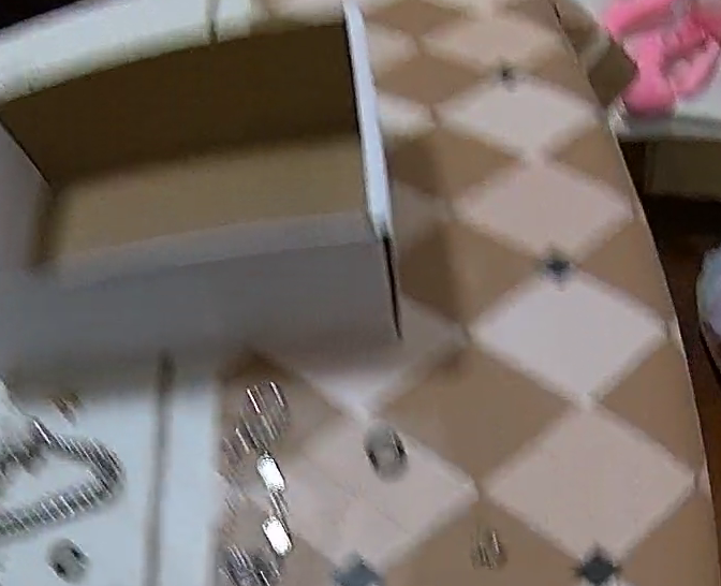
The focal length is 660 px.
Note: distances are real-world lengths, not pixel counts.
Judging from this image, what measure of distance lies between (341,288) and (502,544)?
0.334ft

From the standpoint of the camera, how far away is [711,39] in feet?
2.339

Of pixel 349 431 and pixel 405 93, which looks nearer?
pixel 349 431

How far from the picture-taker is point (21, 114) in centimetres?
28.3

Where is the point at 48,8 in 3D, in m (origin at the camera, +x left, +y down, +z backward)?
(0.655, -0.698, -1.302)

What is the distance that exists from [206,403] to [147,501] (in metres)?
0.044

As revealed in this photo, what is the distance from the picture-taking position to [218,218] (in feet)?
0.963

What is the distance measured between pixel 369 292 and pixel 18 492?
163 millimetres

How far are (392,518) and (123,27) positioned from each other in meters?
0.358

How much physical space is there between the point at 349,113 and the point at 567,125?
0.103m

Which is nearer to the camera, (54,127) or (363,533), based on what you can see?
(363,533)

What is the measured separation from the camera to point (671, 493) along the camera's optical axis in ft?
0.692

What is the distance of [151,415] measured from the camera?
9.76 inches

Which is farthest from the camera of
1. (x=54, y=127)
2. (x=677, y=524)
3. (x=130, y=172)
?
(x=130, y=172)

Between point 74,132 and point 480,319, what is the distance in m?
0.208

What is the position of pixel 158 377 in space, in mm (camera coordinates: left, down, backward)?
(81, 33, -257)

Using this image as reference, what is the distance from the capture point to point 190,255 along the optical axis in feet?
0.660

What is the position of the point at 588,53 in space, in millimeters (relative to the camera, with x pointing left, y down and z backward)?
(-167, -182, -443)

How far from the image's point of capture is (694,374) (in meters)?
0.693

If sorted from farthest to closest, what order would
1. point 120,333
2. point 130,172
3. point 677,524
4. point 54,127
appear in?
point 130,172, point 54,127, point 120,333, point 677,524

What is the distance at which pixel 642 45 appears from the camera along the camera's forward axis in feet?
2.247

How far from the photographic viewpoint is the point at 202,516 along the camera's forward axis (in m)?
0.224

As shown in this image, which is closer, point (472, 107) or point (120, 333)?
point (120, 333)
